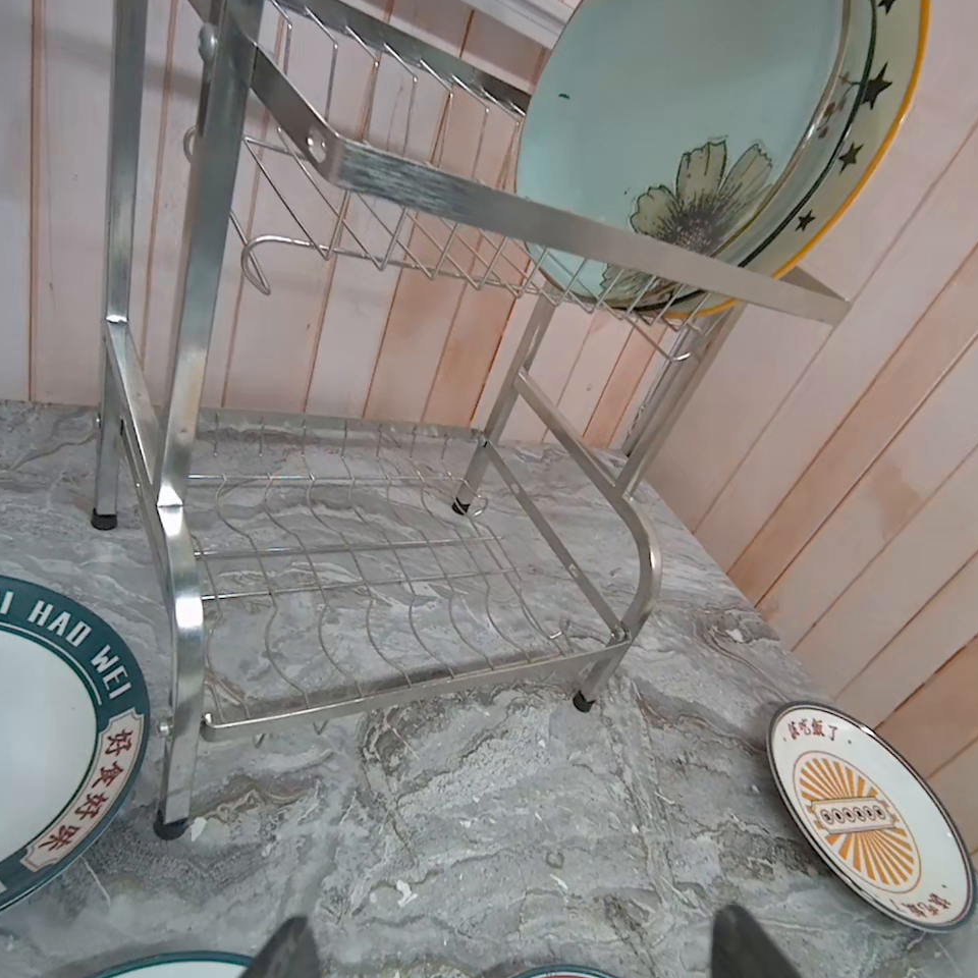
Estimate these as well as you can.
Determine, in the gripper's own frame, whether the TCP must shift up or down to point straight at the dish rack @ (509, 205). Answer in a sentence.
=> To aim directly at the dish rack @ (509, 205), the end effector must shift, in its own frame, up.
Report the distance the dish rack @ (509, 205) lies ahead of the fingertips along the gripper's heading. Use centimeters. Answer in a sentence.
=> To be level with the dish rack @ (509, 205), the gripper must still advance 17.8cm.
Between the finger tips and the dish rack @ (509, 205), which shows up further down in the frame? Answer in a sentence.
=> The finger tips are further down in the frame.
